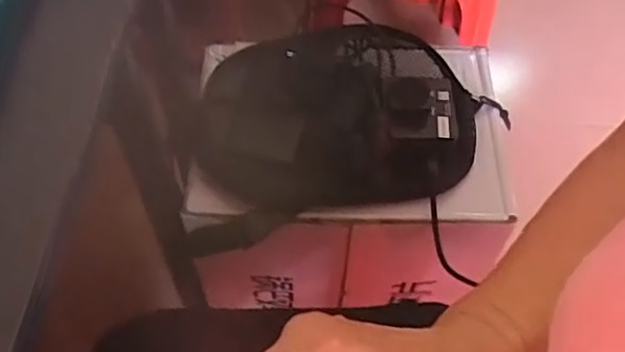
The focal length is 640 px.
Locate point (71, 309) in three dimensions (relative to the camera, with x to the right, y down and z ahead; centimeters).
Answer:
(-35.4, 19.7, 94.3)

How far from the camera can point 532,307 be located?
25.9 centimetres

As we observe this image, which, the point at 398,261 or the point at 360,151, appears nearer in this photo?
the point at 360,151

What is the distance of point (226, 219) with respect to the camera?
0.61m

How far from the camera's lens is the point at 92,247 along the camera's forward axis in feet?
3.01

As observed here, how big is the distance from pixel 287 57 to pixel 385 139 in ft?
0.49

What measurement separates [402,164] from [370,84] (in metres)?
0.08

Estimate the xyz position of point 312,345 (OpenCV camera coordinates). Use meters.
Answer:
(0.000, 0.057, 0.215)

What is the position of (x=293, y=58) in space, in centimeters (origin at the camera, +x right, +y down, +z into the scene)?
(-2.0, -12.4, 67.6)

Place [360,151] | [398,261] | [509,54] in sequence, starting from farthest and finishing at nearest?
1. [509,54]
2. [398,261]
3. [360,151]

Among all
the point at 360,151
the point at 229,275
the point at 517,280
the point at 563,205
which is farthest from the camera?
the point at 229,275

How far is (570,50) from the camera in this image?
163.3 cm

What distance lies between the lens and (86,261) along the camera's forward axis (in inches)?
36.38

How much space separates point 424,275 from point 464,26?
0.53m

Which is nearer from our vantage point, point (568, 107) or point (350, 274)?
point (350, 274)

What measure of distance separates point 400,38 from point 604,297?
1.751ft

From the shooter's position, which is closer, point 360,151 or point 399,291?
point 360,151

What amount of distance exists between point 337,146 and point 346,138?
1.2 centimetres

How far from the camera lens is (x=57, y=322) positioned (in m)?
0.94

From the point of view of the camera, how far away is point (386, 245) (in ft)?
2.13

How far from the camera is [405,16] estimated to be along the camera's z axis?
1385 millimetres

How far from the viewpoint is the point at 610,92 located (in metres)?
1.69
